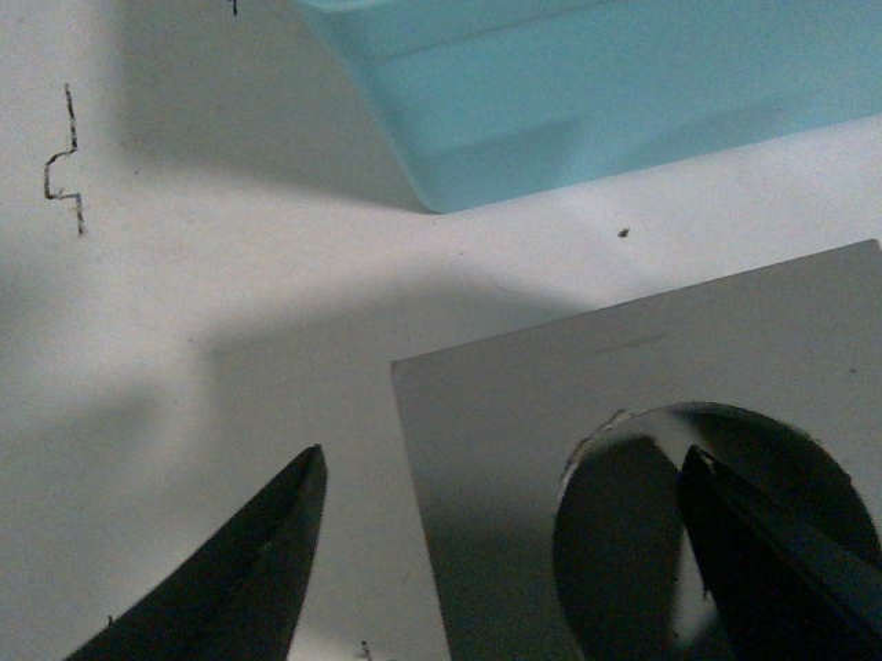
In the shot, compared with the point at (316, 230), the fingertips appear lower.
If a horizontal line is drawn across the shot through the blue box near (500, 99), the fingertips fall below it.
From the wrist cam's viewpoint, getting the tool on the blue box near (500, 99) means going up.
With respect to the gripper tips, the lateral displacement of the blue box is 6 mm to the right.
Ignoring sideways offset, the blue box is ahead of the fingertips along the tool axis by 64 mm.
